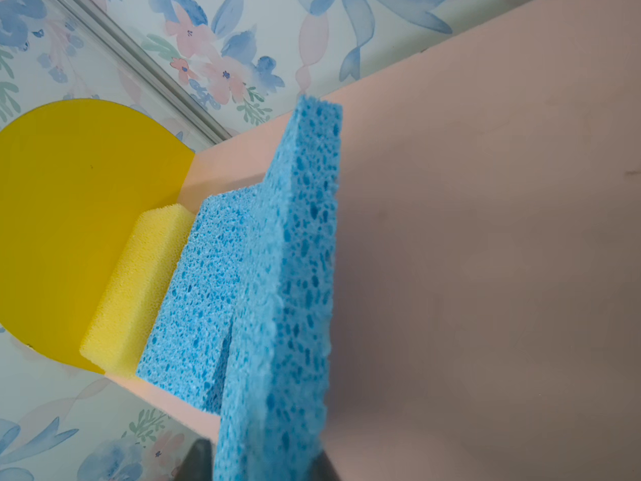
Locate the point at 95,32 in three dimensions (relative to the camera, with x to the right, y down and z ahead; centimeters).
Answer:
(-38.9, -33.7, 54.6)

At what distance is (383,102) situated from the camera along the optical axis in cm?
19.4

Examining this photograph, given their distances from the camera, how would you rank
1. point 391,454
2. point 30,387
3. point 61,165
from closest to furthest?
point 391,454
point 61,165
point 30,387

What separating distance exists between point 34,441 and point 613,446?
2.345ft

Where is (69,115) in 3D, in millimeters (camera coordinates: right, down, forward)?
(-184, -87, 226)

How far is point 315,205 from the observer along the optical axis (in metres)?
0.10

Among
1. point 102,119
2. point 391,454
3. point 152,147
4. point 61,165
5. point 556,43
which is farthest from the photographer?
point 152,147

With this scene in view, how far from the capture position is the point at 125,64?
1.950 feet

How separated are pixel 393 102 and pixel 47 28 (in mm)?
627

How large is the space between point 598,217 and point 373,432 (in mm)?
91

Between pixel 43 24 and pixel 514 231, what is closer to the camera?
pixel 514 231

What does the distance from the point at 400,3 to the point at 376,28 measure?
0.128ft

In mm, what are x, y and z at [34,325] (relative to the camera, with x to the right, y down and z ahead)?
(-195, 54, 200)

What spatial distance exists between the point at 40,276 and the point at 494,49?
28.5 centimetres

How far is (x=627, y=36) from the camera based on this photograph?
0.14 metres

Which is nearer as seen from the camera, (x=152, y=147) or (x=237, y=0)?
(x=152, y=147)

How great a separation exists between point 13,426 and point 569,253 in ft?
2.32

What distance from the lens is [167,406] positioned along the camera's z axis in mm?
185

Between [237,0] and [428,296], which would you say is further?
[237,0]

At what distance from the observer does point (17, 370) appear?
454 mm

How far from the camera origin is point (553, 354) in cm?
10.6

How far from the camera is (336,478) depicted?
7.7cm

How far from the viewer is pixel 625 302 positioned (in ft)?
0.34
